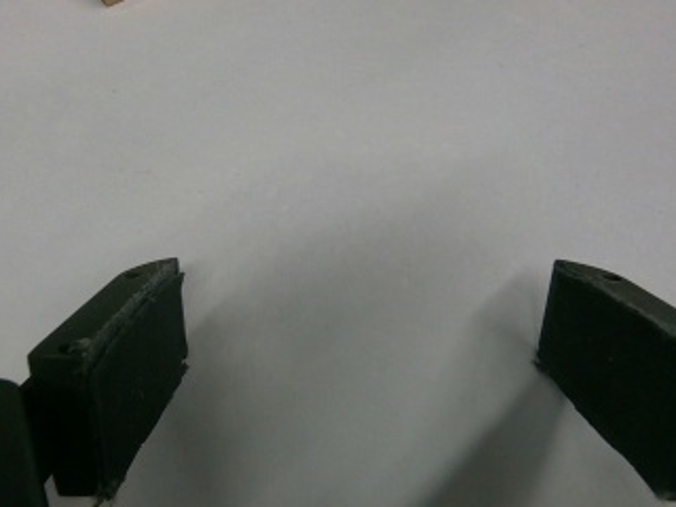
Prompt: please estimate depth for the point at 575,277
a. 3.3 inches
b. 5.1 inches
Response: a

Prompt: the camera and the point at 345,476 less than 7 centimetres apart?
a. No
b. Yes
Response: a

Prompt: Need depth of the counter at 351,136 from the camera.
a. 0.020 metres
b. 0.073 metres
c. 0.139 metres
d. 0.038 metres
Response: c

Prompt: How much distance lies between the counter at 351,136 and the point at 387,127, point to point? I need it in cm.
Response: 1.1 centimetres

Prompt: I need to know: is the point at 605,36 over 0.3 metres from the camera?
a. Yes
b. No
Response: b

